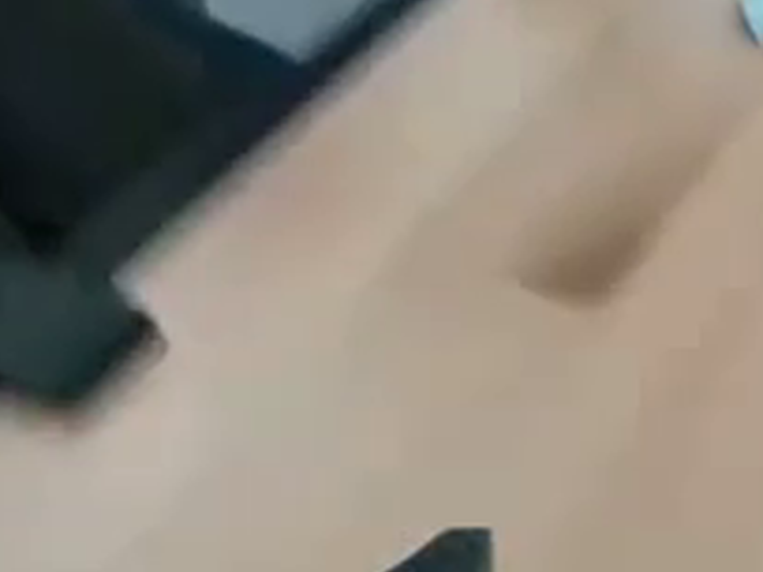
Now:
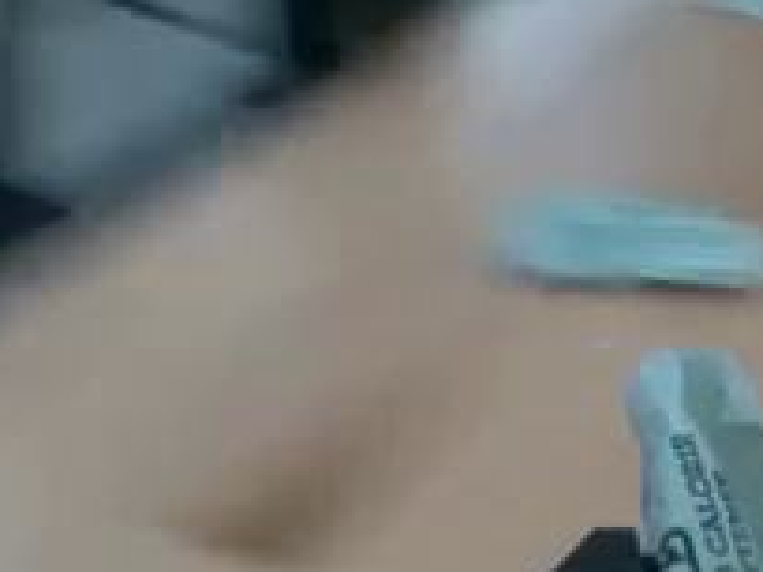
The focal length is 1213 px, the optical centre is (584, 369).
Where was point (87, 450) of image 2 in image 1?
[409, 228]
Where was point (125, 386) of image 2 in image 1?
[427, 173]
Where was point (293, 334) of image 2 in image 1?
[559, 112]
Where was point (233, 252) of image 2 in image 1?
[493, 47]
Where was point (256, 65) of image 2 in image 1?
out of view
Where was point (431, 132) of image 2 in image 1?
out of view
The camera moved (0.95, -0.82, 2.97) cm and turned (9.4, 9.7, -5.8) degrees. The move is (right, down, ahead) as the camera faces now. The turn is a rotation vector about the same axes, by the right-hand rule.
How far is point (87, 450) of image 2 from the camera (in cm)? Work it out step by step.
Match in image 1: (409, 228)
Lens distortion: small
Without the rotation = (409, 228) rotated by (-9.4, -9.7, 5.8) degrees = (200, 398)
Shift in x = 200 − 87 = 113 px
Pixels from centre = 200 − 584 = -384 px
Depth = (focal length × move right − pixels from centre × move ahead) ÷ shift = (1213 × 0.95 − (-384) × 2.97) ÷ 113 = (1152.35 − (-1140.48)) ÷ 113 = 2292.83 ÷ 113 = 20.3 cm
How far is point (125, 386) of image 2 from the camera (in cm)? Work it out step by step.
Match in image 1: (427, 173)
Lens distortion: small
Without the rotation = (427, 173) rotated by (-9.4, -9.7, 5.8) degrees = (226, 345)
Shift in x = 226 − 125 = 101 px
Pixels from centre = 226 − 584 = -358 px
Depth = (focal length × move right − pixels from centre × move ahead) ÷ shift = (1213 × 0.95 − (-358) × 2.97) ÷ 101 = (1152.35 − (-1063.26)) ÷ 101 = 2215.61 ÷ 101 = 21.9 cm
